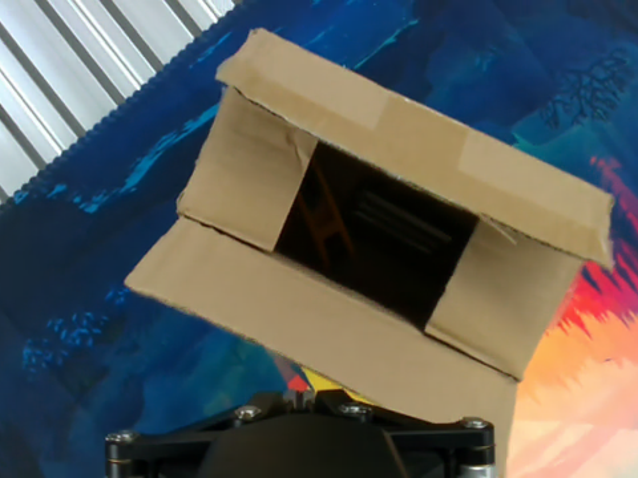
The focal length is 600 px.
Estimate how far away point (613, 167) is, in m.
0.449
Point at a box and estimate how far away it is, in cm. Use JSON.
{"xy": [380, 243], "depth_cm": 44.2}
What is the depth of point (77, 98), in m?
0.468
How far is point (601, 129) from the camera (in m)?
0.449
